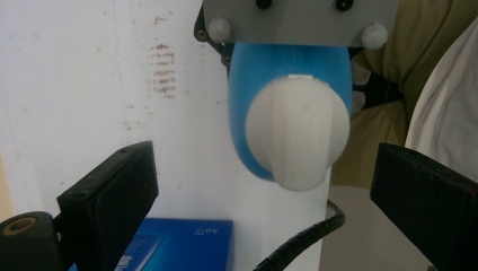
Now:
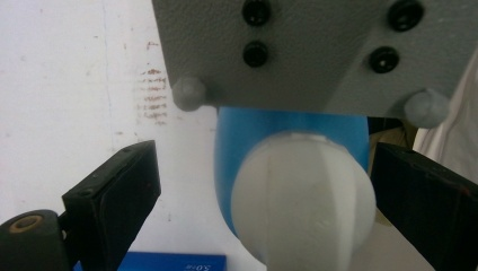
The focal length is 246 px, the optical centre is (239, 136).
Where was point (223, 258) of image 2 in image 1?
[230, 222]
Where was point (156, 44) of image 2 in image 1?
[163, 19]
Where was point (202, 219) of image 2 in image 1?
[210, 188]
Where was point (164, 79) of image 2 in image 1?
[171, 54]
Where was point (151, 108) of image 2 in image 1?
[160, 83]
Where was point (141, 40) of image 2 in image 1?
[149, 15]
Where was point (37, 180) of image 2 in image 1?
[56, 152]
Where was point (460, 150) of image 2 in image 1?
[458, 121]
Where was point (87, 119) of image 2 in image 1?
[99, 93]
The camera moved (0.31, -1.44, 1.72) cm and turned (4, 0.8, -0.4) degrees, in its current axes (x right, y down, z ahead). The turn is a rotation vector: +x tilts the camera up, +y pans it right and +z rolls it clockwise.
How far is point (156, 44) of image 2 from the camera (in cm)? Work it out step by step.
Same point in image 1: (163, 19)
Lens distortion: small
Without the rotation = (163, 19) rotated by (-4, -0.8, 0.4) degrees = (162, 38)
Parallax in x = 162 - 156 = 6 px, too small to triangulate
Estimated depth ≈ 30.8 cm
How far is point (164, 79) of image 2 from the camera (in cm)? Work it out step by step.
Same point in image 1: (171, 54)
Lens distortion: small
Without the rotation = (171, 54) rotated by (-4, -0.8, 0.4) degrees = (169, 72)
Parallax in y = 72 - 79 = -7 px, too small to triangulate
Estimated depth ≈ 31.5 cm
